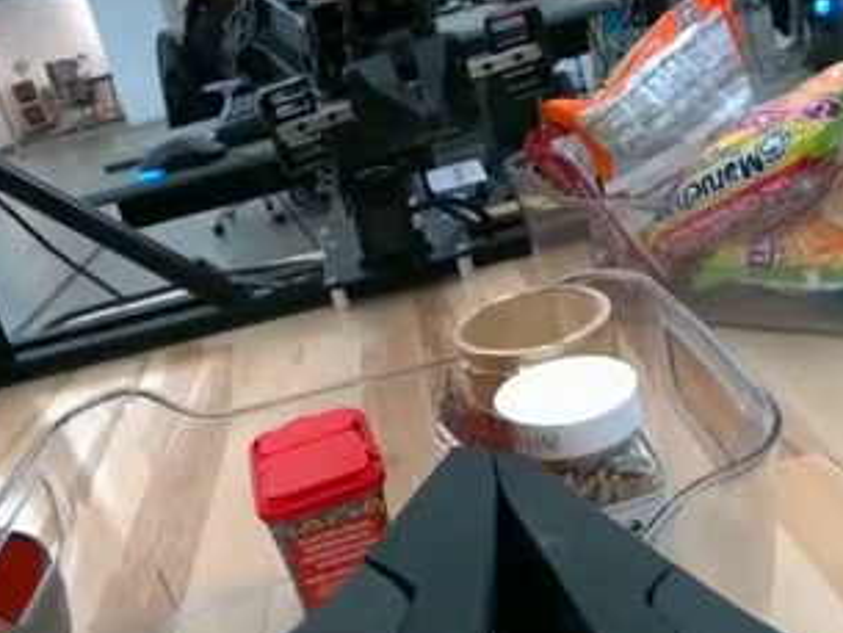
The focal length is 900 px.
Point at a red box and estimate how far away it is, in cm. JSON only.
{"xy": [313, 457], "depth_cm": 33.4}
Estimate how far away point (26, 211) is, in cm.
79.8
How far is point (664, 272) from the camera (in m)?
0.576
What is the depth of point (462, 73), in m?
0.548
